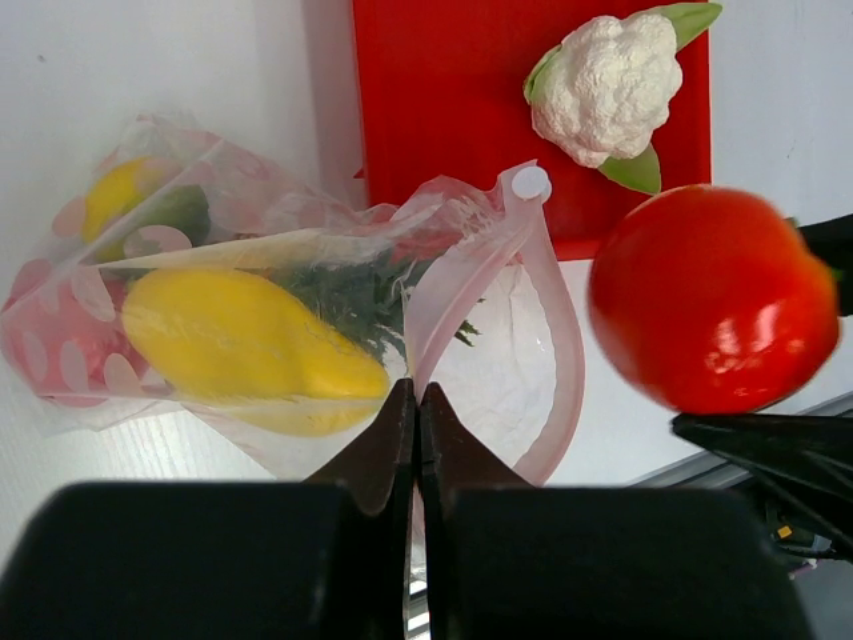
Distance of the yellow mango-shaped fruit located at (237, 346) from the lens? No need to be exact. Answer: around 25 centimeters
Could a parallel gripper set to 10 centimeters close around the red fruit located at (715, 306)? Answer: yes
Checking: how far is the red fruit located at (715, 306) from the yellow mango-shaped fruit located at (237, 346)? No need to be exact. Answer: around 21 centimeters
